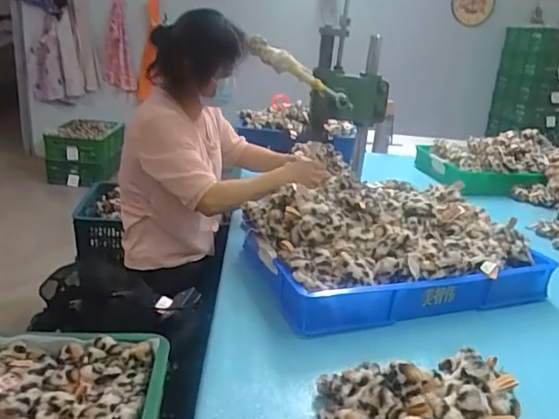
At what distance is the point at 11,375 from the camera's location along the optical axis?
2.538 feet

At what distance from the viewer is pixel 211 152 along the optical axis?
1374 millimetres

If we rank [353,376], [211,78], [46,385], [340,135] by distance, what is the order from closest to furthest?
[353,376], [46,385], [211,78], [340,135]

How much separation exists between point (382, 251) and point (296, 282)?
0.210 meters

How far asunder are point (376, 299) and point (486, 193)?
102.7 cm

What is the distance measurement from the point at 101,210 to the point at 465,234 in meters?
1.585

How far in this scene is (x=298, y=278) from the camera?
805 mm

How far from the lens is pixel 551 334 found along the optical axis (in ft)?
3.034

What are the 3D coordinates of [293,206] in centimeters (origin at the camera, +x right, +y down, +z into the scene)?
(2.7, -0.6, 94.0)

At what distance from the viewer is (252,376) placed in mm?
710

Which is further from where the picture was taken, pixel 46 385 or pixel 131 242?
pixel 131 242

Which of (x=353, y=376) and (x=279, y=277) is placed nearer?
(x=353, y=376)

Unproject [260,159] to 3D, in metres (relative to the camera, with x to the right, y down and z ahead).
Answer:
(-0.061, -0.159, 1.590)

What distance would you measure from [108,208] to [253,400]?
1.624m

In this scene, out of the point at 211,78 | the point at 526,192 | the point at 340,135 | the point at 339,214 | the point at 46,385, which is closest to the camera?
the point at 46,385

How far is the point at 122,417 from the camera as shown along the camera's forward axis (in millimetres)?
725

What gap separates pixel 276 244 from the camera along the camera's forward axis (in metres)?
0.930

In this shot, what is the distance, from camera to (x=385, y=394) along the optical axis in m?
0.584

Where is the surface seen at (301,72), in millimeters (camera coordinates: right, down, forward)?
(55, -338, 1218)

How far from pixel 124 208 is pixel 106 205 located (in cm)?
78.5

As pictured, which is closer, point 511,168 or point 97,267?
point 97,267

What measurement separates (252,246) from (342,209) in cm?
21.9

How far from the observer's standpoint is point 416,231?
966mm
